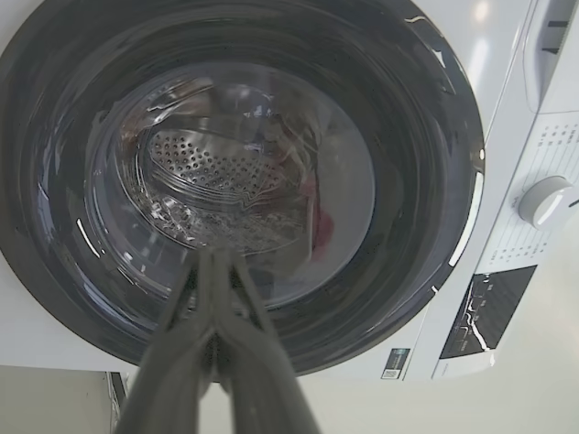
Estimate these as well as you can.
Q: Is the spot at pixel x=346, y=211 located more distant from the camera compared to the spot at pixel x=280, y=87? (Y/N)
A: Y
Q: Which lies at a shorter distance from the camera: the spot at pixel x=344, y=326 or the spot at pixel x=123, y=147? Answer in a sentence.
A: Weighing the spot at pixel x=344, y=326 against the spot at pixel x=123, y=147 for camera distance, the nearer is the spot at pixel x=123, y=147.
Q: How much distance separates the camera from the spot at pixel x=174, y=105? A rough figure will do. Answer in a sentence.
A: Relative to the camera, the spot at pixel x=174, y=105 sits at a depth of 0.41 m.
